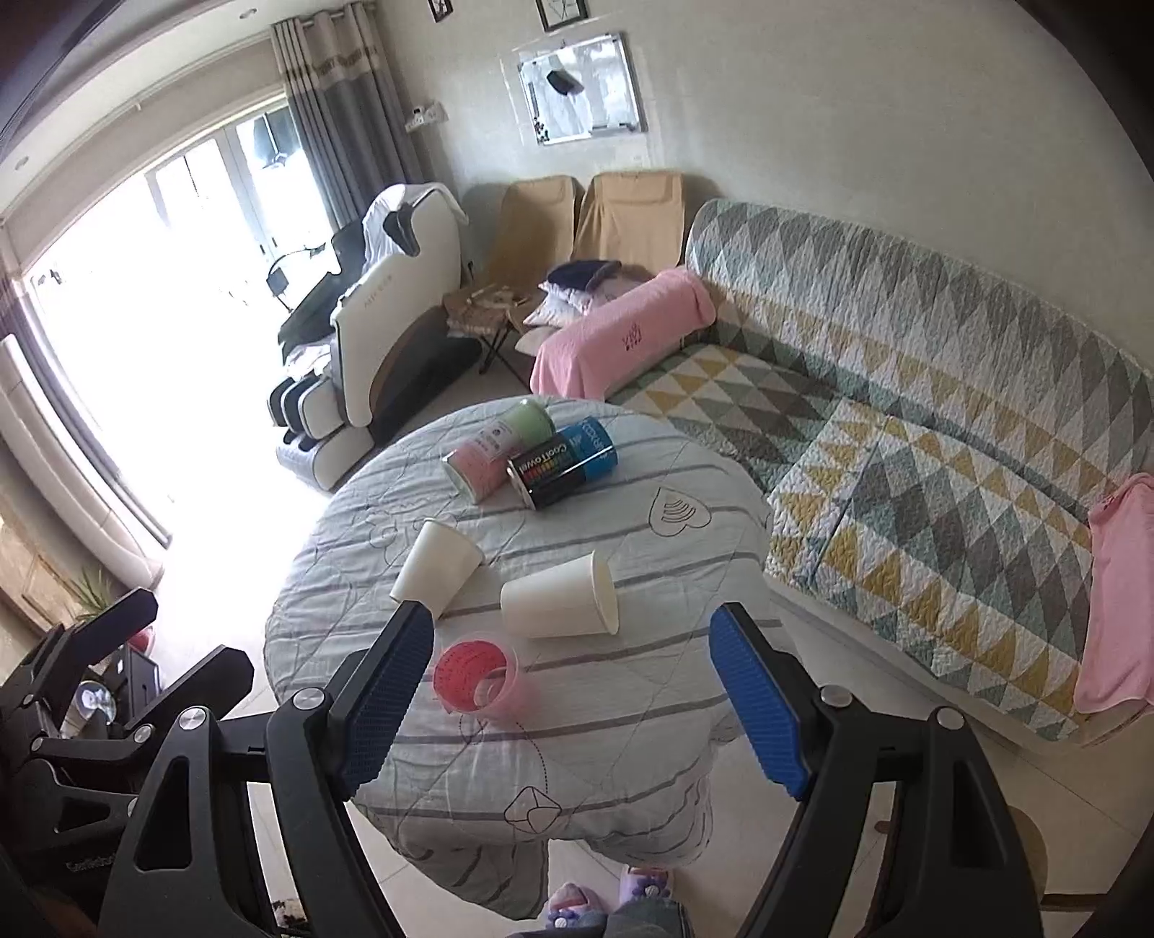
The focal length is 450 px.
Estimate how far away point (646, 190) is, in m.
1.292
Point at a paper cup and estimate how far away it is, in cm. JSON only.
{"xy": [562, 600], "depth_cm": 33.9}
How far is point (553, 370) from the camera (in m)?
1.093
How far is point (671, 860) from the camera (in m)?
0.359
